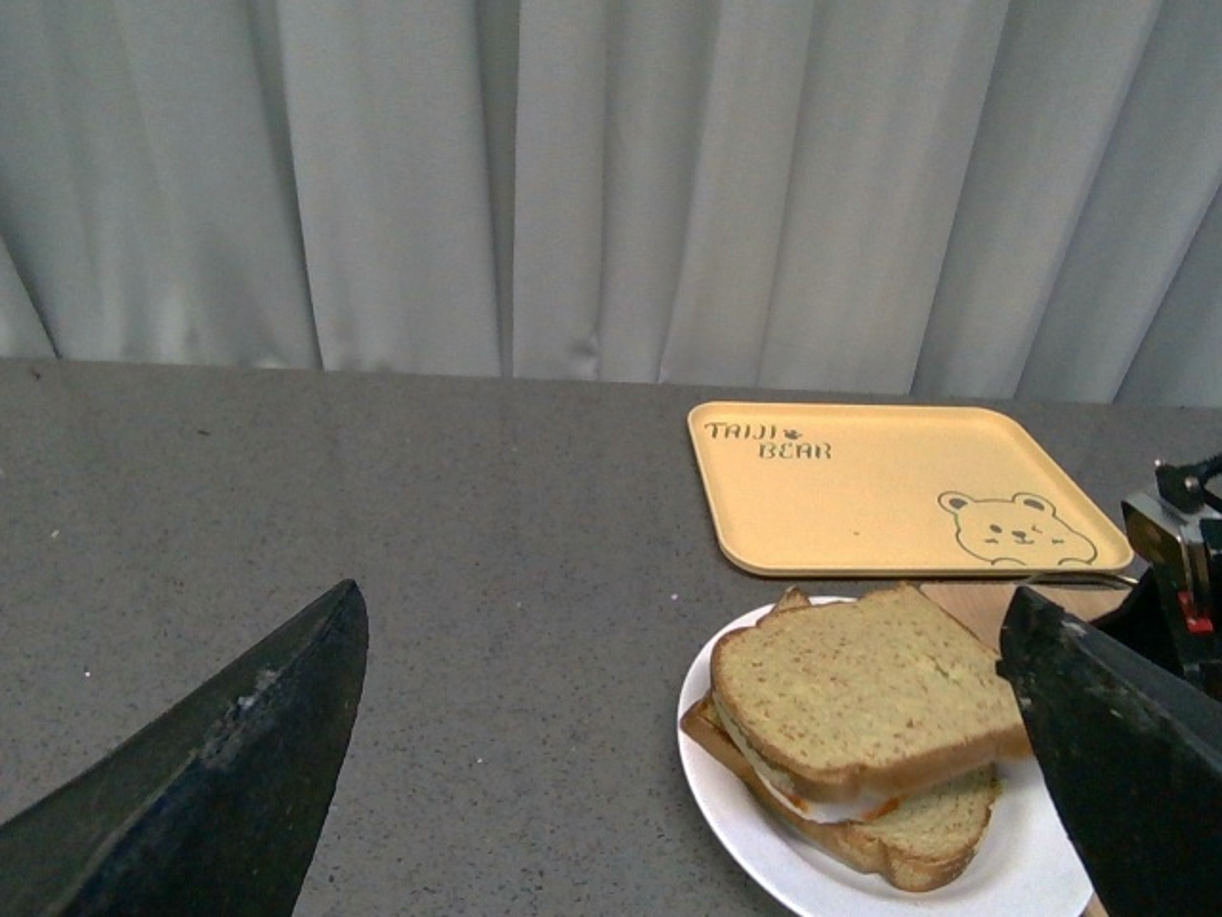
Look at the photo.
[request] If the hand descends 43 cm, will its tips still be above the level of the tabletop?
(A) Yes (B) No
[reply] B
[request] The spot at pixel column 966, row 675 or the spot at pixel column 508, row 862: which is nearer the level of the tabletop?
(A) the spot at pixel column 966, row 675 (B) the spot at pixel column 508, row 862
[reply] B
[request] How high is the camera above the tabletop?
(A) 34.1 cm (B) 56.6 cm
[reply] A
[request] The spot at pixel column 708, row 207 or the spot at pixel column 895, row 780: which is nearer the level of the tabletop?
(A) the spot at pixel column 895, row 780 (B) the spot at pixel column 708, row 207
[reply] A
